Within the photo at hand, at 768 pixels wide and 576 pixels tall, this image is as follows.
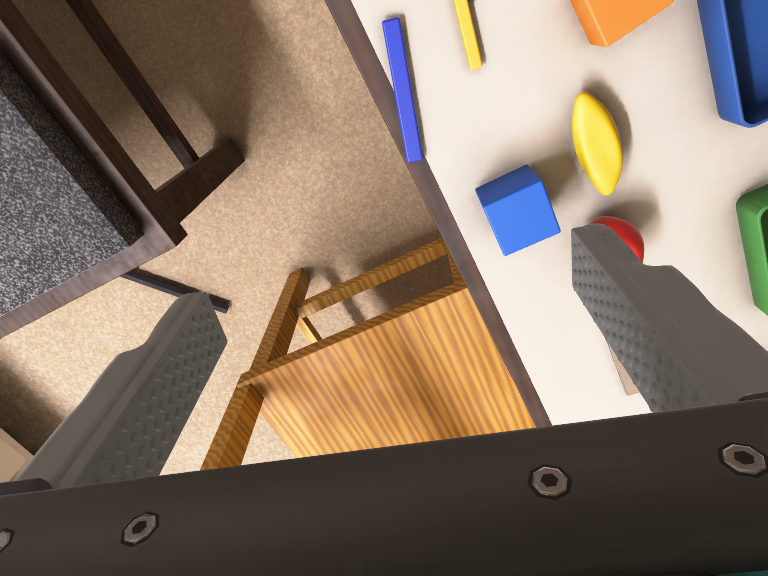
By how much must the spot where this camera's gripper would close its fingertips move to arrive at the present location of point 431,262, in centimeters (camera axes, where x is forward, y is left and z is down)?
(116.8, -12.6, -6.8)

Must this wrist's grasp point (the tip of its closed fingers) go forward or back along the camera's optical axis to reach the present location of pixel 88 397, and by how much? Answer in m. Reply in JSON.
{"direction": "back", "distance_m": 0.038}

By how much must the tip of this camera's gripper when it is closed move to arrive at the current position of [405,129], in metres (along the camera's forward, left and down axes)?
(0.258, -0.017, -0.132)

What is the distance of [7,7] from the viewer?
656mm

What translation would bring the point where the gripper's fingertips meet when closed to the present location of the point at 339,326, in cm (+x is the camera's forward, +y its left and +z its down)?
(127.4, 12.9, 11.1)

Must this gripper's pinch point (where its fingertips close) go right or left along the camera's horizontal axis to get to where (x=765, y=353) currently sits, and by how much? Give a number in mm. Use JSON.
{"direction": "right", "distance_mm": 64}

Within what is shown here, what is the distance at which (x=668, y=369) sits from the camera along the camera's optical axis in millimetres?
90

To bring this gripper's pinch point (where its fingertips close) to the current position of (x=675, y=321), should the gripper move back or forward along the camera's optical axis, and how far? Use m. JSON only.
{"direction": "back", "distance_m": 0.057}

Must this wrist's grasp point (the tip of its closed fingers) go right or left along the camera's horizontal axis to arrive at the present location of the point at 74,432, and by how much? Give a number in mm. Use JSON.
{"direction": "left", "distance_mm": 65}

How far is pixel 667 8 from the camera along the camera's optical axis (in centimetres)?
37.2

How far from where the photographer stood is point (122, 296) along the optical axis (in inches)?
54.91

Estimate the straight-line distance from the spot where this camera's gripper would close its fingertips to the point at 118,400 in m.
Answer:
0.078

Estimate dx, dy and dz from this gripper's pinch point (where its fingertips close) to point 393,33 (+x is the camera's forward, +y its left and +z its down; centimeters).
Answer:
(22.4, -0.6, -19.4)

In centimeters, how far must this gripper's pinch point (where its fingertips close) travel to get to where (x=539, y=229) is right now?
28.7

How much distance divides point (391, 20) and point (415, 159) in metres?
0.107

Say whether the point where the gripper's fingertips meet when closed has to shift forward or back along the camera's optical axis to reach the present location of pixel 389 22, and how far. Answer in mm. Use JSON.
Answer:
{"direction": "forward", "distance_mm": 221}

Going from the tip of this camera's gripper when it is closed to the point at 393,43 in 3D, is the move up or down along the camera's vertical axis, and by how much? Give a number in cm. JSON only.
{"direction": "up", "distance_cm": 18.8}

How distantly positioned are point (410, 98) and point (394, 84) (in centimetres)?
1.7

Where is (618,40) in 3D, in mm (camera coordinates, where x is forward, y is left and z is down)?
(383, -181, -191)
